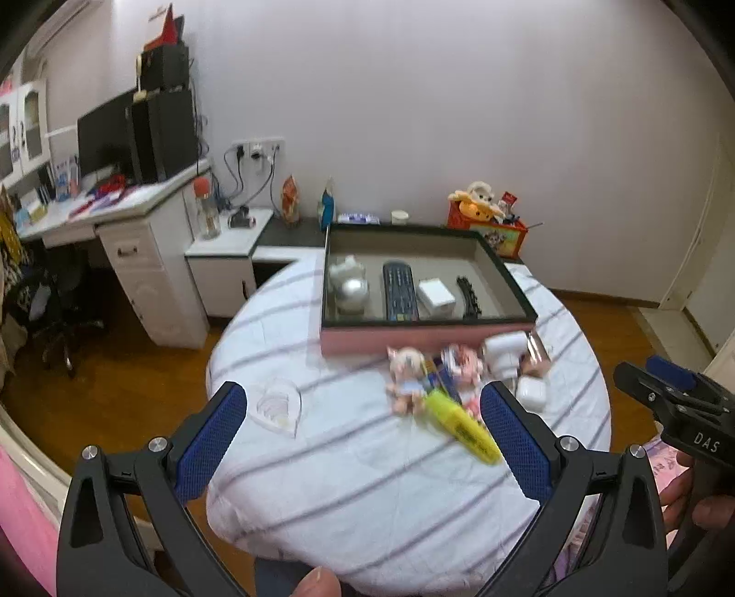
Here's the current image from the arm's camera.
[INFO] the spot at (144, 275) distance from viewpoint: 0.86 m
[INFO] the spot at (305, 139) distance from viewpoint: 1.07 m
[INFO] the spot at (459, 83) distance from viewpoint: 0.89 m
[INFO] the spot at (128, 353) distance from viewpoint: 1.08 m
